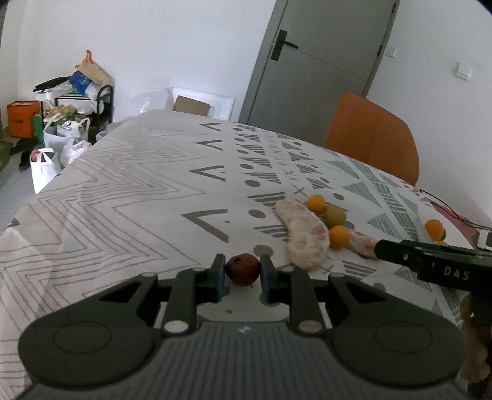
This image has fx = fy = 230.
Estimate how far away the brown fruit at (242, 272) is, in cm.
14.4
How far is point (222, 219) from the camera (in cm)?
21.2
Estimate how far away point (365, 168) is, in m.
0.471
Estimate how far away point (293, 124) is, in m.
1.633
